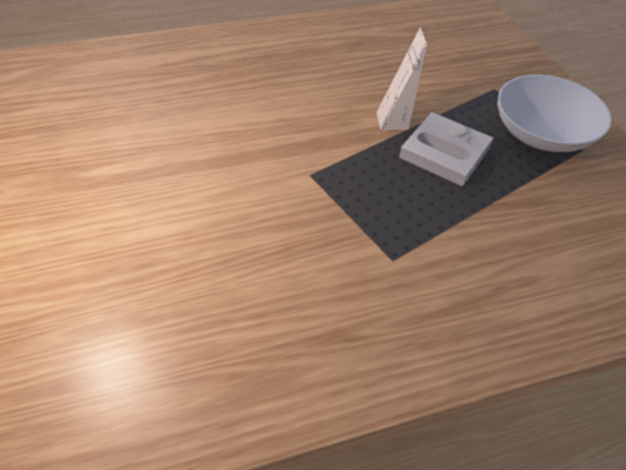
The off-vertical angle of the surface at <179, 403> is 90 degrees.
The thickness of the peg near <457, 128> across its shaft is 26 millimeters.
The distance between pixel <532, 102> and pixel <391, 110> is 280 millimeters.
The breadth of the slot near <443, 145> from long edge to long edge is 30 millimeters.
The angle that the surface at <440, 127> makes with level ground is 0 degrees.
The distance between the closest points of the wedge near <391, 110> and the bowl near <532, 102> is 146 millimeters.
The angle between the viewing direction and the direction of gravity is 40 degrees.
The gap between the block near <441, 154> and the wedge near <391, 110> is 21 millimeters.
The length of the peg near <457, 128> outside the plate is 8 millimeters.
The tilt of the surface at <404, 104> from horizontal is 90 degrees.
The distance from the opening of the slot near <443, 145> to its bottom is 19 millimeters.
